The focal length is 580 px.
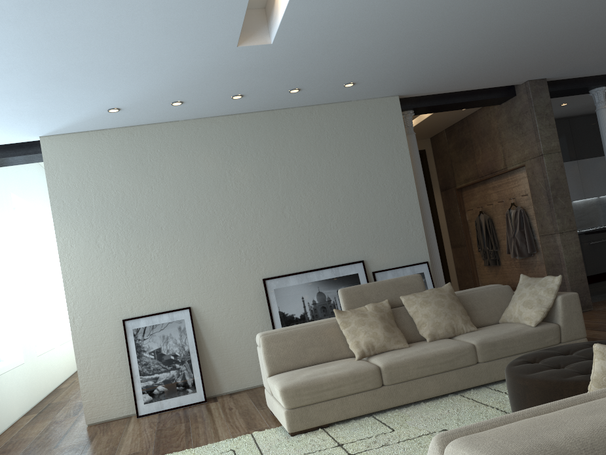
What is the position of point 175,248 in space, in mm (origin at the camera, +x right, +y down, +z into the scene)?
(-1364, 228, 6223)

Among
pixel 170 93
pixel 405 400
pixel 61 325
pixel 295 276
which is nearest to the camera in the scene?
pixel 405 400

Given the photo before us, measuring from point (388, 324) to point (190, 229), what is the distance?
2545mm

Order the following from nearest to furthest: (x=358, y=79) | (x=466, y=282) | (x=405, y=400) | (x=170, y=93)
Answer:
(x=405, y=400), (x=170, y=93), (x=358, y=79), (x=466, y=282)

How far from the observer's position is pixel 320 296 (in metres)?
6.44

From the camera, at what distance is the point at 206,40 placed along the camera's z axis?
440 centimetres

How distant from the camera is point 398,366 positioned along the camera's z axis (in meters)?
4.32

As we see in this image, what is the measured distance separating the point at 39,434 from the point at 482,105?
6.62m

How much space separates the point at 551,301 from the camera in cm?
470

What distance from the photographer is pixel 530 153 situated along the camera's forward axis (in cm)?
755

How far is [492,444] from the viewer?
139cm

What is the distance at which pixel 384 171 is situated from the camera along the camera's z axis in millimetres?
6827

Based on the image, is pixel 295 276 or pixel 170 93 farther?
pixel 295 276

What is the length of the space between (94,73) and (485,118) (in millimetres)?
5739

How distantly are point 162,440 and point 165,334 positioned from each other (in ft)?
4.82

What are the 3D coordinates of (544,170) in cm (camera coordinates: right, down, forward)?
(306, -72, 732)

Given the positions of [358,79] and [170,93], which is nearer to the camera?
[170,93]

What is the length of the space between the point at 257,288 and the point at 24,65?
318cm

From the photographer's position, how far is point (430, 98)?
24.2 feet

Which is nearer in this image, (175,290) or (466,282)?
(175,290)

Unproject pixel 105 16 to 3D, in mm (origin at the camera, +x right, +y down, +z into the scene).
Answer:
(-1266, -1348, 3761)

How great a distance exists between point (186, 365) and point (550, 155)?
5104 mm

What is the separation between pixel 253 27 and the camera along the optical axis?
4.67 meters
